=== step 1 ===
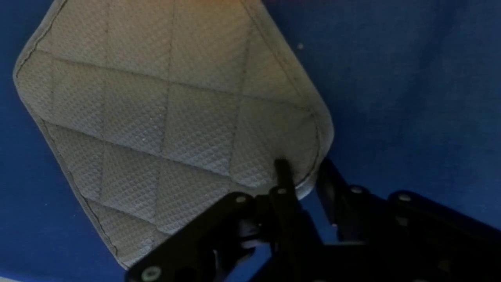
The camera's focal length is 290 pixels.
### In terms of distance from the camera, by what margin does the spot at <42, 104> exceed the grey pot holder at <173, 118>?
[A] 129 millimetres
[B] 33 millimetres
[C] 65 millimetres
B

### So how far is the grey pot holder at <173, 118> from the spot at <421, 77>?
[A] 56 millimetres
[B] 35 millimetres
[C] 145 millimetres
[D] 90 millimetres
C

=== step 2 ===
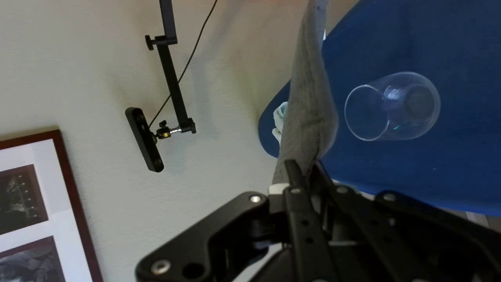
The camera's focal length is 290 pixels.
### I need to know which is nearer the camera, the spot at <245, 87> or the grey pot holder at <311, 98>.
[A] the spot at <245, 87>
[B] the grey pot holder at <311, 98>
B

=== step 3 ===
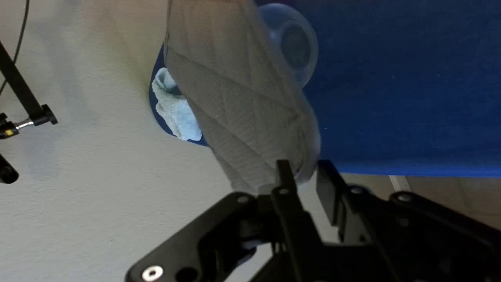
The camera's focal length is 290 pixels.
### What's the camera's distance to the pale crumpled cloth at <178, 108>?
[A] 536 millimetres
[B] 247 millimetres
A

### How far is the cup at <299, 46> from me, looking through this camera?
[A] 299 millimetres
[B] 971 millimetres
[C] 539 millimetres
A

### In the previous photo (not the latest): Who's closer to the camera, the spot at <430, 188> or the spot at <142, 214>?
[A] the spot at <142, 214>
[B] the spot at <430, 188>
B

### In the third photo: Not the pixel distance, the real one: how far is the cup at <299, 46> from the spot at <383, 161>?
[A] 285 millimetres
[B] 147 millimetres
B

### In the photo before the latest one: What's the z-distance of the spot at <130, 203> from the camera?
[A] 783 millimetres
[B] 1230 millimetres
A

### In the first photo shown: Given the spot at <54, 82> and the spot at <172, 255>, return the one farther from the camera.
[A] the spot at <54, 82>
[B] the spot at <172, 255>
A

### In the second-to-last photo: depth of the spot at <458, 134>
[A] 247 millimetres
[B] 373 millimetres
B

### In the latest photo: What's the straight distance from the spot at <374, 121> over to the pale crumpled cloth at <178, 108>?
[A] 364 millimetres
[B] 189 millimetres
A

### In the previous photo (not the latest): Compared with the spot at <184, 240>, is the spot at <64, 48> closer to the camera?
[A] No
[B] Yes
A

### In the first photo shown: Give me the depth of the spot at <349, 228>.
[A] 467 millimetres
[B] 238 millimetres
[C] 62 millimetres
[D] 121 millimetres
D

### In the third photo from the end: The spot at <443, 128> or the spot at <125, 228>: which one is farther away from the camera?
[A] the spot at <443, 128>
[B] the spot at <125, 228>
B

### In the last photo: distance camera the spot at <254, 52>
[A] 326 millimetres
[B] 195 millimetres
B

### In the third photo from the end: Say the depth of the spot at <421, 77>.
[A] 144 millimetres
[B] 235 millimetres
A

